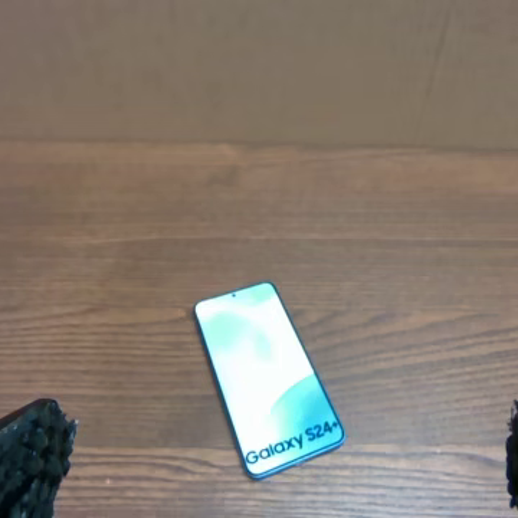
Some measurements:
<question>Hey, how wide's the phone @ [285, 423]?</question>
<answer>Approximately 7.4 cm</answer>
